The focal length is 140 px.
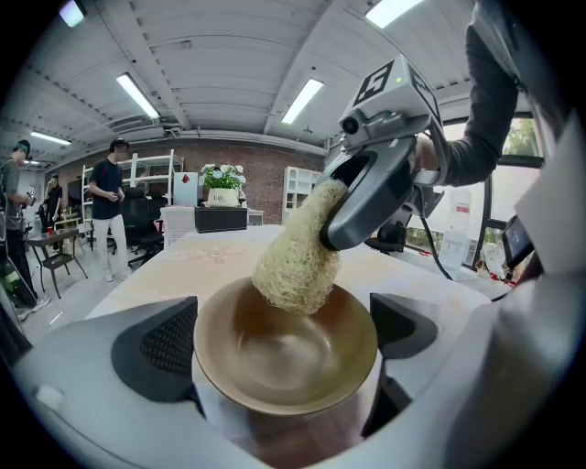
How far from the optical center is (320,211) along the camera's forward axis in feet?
0.353

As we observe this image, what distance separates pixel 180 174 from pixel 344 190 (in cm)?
333.0

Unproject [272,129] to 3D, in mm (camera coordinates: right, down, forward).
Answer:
(-406, -2629, 3027)

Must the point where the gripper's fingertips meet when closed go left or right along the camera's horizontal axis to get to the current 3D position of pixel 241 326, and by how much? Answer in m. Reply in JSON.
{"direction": "left", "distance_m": 0.047}

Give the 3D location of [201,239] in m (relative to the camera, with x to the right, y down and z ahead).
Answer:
(-0.279, 0.023, 0.402)

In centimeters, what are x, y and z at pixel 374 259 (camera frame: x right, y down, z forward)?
(22.9, 7.3, 33.1)

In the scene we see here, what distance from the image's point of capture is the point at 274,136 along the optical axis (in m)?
3.250

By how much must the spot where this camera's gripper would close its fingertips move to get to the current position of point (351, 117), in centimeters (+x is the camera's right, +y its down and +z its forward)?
(6.3, -18.3, 1.1)

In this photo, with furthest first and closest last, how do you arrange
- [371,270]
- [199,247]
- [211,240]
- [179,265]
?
[211,240] → [199,247] → [371,270] → [179,265]

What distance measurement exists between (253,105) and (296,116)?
3.064ft

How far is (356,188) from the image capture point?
10.4 cm

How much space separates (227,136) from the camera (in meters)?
2.667

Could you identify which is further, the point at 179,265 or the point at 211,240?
the point at 211,240

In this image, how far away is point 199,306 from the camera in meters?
0.136

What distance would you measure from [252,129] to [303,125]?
1.289m

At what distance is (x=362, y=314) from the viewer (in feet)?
0.285

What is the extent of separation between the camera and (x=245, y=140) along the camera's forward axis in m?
2.887

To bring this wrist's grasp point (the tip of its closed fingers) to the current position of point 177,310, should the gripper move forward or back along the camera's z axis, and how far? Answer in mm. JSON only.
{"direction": "back", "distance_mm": 56}

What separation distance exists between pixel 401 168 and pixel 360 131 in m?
0.067

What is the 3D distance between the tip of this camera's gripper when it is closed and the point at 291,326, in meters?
0.032

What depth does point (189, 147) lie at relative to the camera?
262.0cm

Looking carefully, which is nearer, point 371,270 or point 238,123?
point 371,270

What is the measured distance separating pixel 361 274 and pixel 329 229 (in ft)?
0.667

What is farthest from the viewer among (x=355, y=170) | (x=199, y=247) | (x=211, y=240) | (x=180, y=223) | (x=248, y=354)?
(x=180, y=223)

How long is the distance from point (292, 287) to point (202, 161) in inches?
152.39

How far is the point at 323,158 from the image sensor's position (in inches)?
152.87

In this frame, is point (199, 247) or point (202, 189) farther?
point (202, 189)
